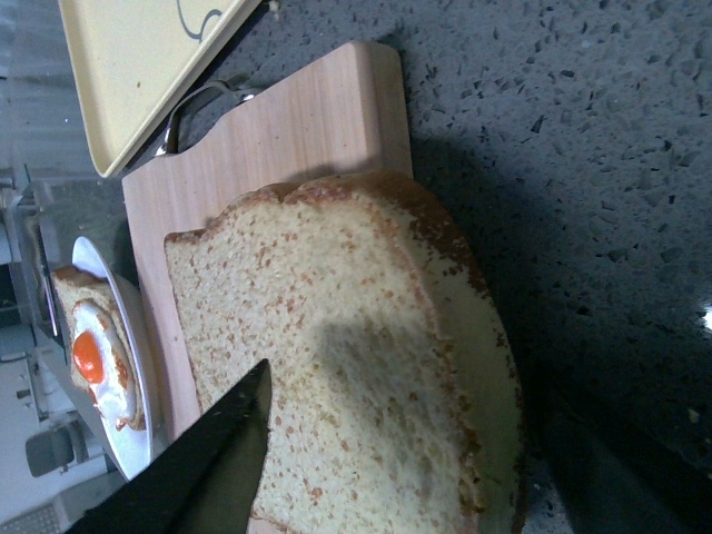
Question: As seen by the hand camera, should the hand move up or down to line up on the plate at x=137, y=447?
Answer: Down

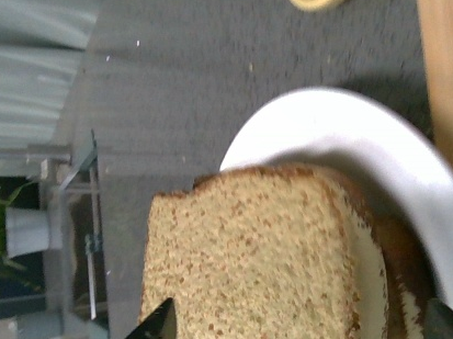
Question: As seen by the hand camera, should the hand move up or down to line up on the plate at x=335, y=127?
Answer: Up

